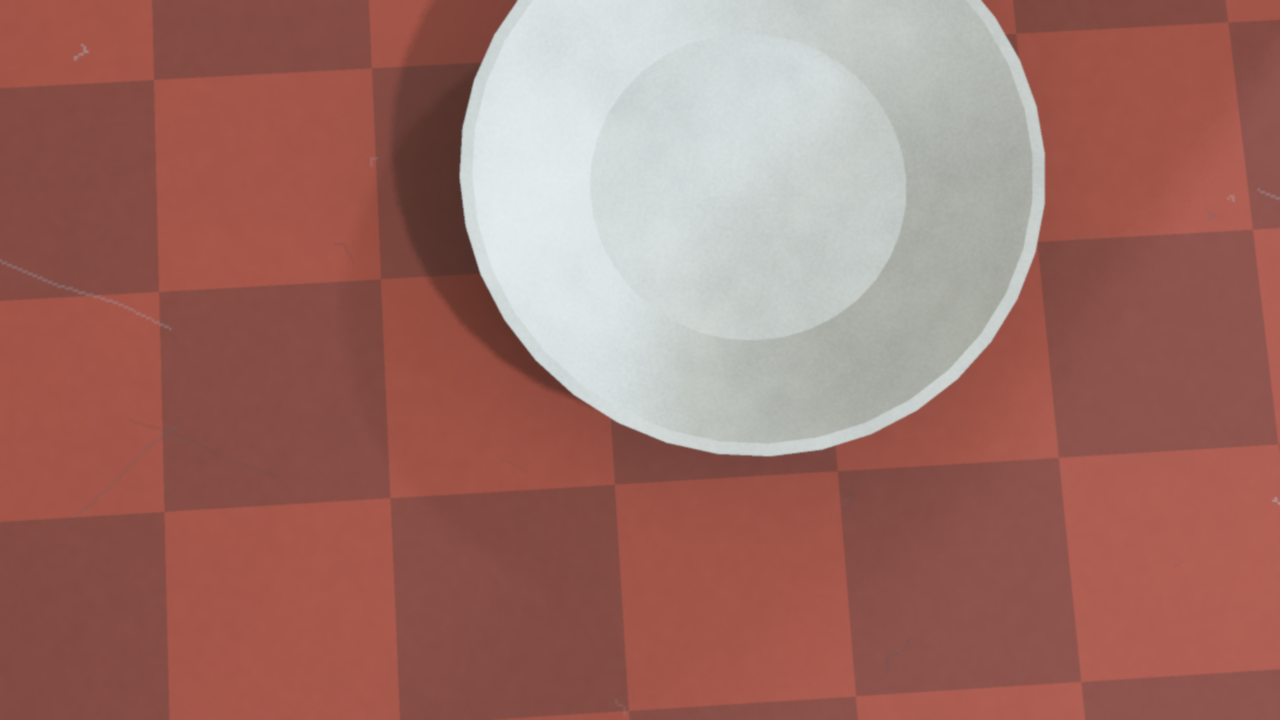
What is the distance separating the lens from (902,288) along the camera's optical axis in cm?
55.1

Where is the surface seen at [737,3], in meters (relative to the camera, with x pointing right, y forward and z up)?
(0.025, 0.564, 0.091)

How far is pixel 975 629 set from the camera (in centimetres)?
54.4

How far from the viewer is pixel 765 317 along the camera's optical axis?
0.553m

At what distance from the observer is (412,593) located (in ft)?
1.778

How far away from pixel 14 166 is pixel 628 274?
15.8cm

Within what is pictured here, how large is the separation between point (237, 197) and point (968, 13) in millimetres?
189

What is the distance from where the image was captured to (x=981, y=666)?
0.542m

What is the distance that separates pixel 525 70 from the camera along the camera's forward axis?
55.0 centimetres

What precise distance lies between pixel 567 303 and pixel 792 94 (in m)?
0.081

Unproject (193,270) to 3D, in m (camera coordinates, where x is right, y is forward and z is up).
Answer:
(-0.112, 0.556, 0.022)

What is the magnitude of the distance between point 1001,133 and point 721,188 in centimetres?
7.1

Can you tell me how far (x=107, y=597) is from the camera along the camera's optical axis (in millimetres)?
540

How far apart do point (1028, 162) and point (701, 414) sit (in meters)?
0.102

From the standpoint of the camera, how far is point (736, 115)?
0.562 meters

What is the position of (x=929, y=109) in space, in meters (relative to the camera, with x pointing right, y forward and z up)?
(0.073, 0.559, 0.063)

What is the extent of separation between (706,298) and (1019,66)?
0.316ft

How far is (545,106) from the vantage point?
0.553m
